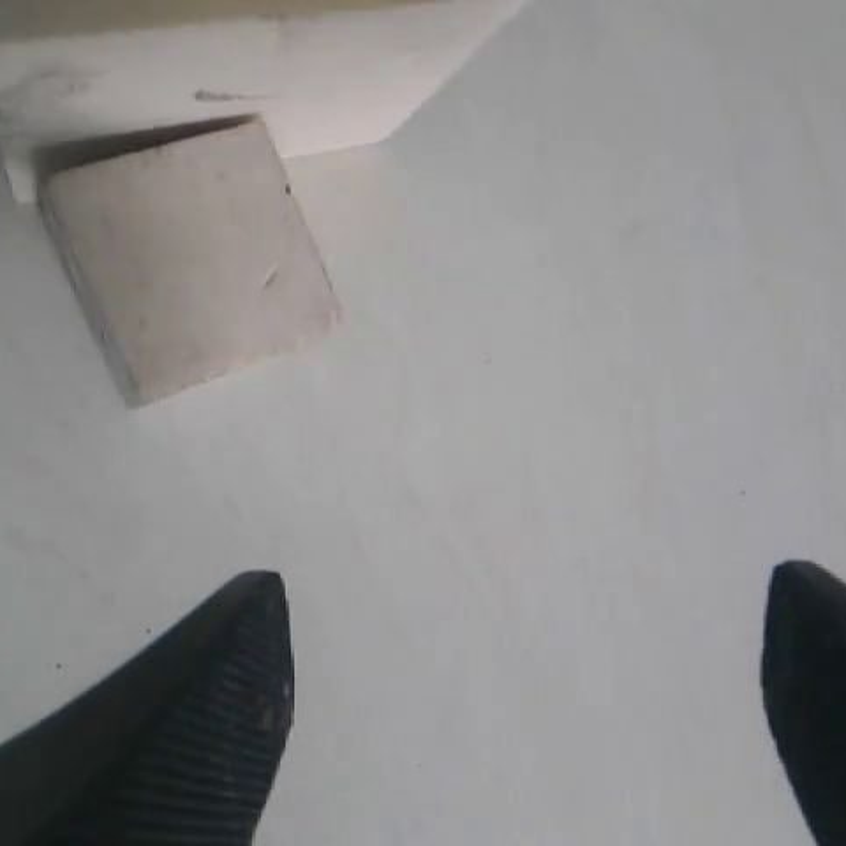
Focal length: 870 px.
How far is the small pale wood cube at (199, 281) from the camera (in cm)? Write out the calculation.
Actual size ~ 4.0 cm
Edges: (149, 150), (233, 368)
Size in the image = sqrt((233 - 149)**2 + (368 - 150)**2) = 234 px
Distance from the camera = focal length * actual size / size in the image = 870 * 4.0 / 234 = 14.9 cm
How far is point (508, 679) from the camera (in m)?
0.219
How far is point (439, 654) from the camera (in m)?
0.211
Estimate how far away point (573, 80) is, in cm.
23.4
